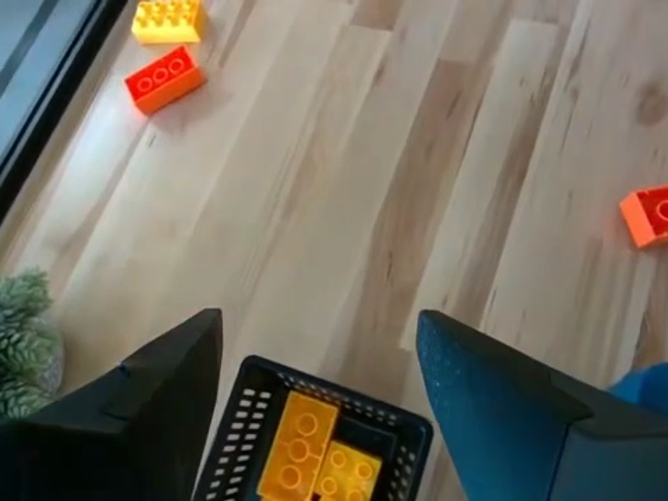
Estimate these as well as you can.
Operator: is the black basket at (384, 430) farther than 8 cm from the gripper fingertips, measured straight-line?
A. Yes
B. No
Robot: A.
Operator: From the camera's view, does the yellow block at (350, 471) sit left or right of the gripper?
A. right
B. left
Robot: A.
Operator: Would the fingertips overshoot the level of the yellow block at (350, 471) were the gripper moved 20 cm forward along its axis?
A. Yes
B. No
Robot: A.
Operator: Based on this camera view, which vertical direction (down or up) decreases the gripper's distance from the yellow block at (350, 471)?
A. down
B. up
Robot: A.
